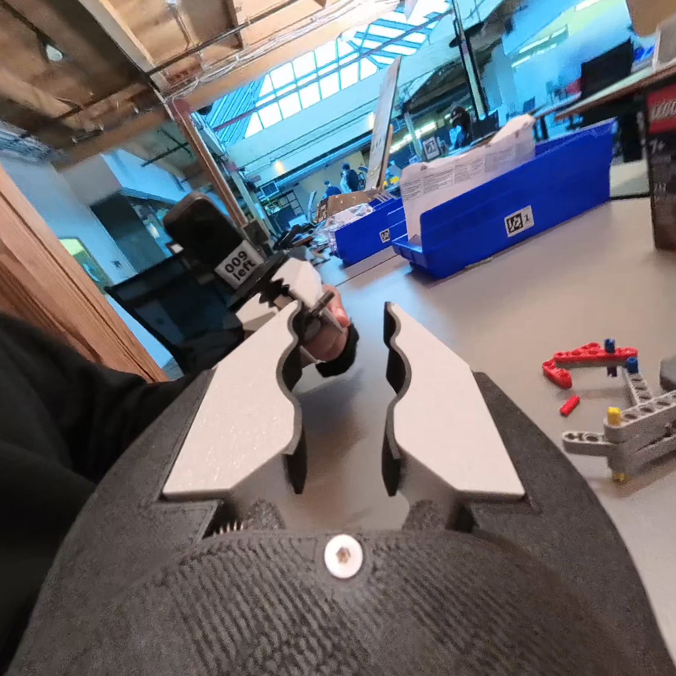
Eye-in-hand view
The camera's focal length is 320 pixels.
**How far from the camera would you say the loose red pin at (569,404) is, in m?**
0.189

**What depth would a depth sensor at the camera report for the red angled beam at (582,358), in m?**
0.188

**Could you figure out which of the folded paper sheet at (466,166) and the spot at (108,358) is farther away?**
spot at (108,358)

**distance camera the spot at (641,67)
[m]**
3.173

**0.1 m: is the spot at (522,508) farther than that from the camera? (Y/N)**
N

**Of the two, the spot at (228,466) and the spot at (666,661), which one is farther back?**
spot at (228,466)

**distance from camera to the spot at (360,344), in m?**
0.408

